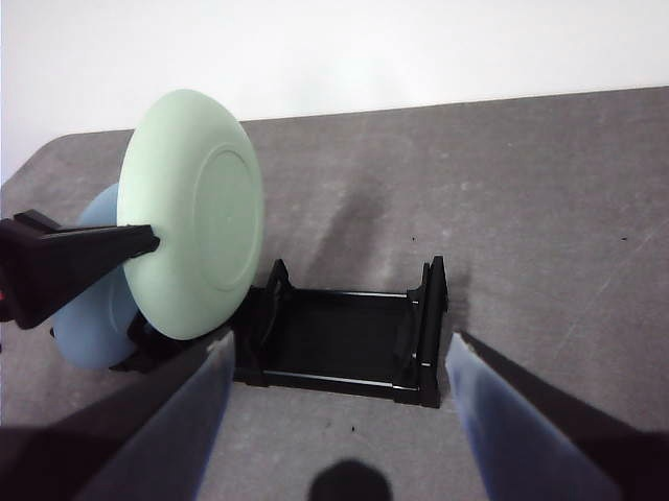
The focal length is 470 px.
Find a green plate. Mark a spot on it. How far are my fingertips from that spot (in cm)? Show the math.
Where the fingertips would meet: at (342, 339), depth ≈ 13.4 cm
Green plate: at (191, 183), depth ≈ 34.8 cm
Forward = object depth − fingertip depth = 34.8 − 13.4 = 21.4 cm
Right of the fingertips ≈ -11.1 cm
Down from the fingertips ≈ -7.4 cm
Total distance = √(forward² + right² + down²) = √(21.4² + (-11.1)² + (-7.4)²) = 25.2 cm
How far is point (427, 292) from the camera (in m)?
0.430
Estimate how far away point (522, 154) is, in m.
0.626
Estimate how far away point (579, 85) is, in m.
0.684
